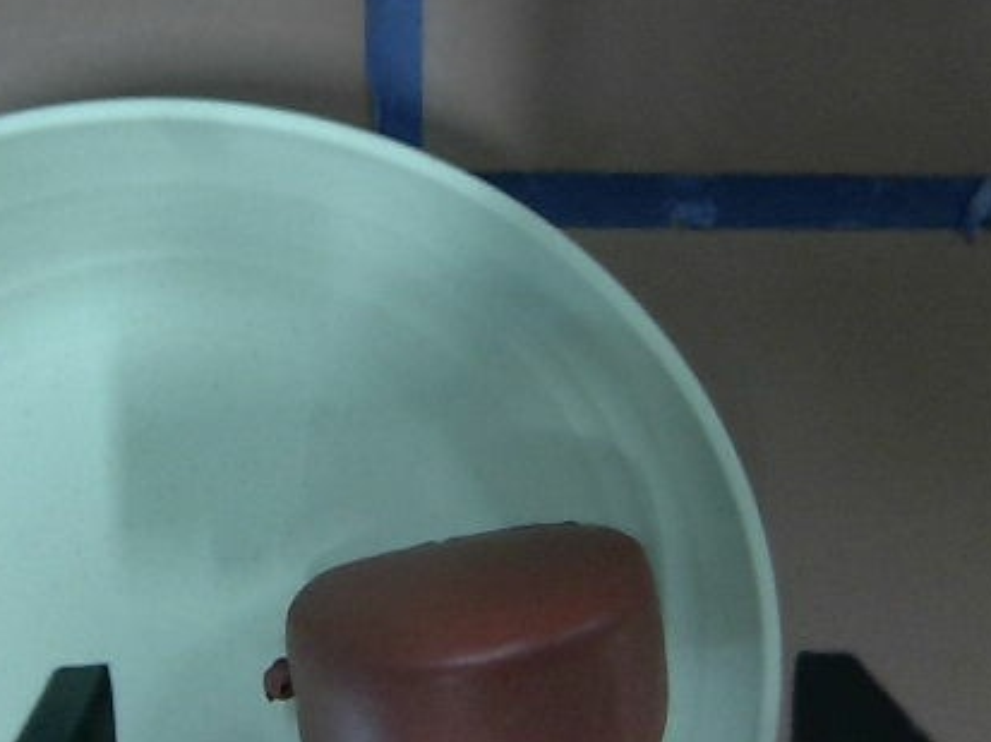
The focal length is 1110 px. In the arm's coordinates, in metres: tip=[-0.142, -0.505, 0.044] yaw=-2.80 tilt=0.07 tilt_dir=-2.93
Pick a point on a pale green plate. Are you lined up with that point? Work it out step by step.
Pale green plate: pixel (73, 378)
Spot straight below the gripper: (442, 682)
Error right in the picture ~ -0.058 m
Error up in the picture ~ 0.041 m
Picture right, in the arm's axes = (cos(yaw), sin(yaw)) = (cos(-2.80), sin(-2.80)) = (-0.942, -0.335)
Picture up, in the arm's axes = (-sin(yaw), cos(yaw)) = (0.335, -0.942)
Move = error right * picture right + error up * picture up = -0.058 * (-0.942, -0.335) + 0.041 * (0.335, -0.942) = (0.068, -0.019) m
New position = tip + move = (-0.142, -0.505) + (0.068, -0.019) = (-0.074, -0.524) m
Distance to move = sqrt(0.068**2 + (-0.019)**2) = 0.071 m
Lined up (within 0.02 m)? 0.071 >= 0.02, so no
